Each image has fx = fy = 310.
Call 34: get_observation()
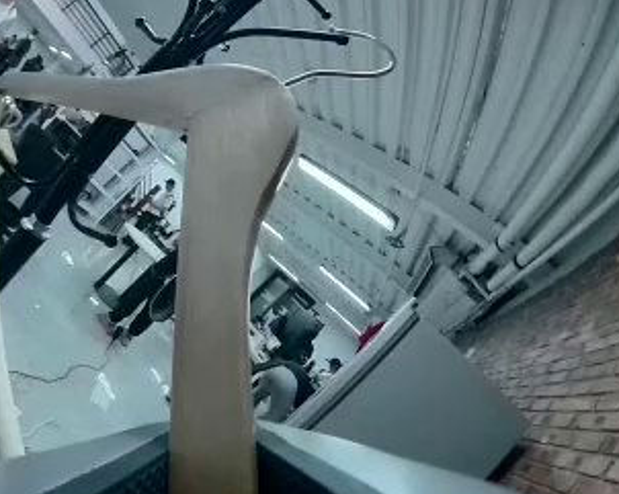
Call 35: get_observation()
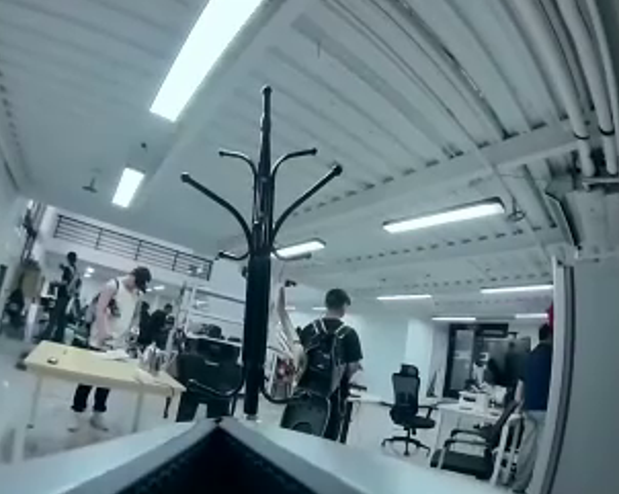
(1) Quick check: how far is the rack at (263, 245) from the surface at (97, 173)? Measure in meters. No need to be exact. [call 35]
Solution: 3.84 m
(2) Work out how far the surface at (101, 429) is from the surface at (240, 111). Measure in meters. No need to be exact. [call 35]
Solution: 3.29 m
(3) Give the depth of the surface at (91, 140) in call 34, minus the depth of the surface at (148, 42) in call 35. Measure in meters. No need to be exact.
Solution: -1.29 m
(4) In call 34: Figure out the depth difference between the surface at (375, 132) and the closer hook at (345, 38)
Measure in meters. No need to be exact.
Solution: 2.33 m
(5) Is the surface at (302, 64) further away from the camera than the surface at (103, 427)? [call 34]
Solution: yep
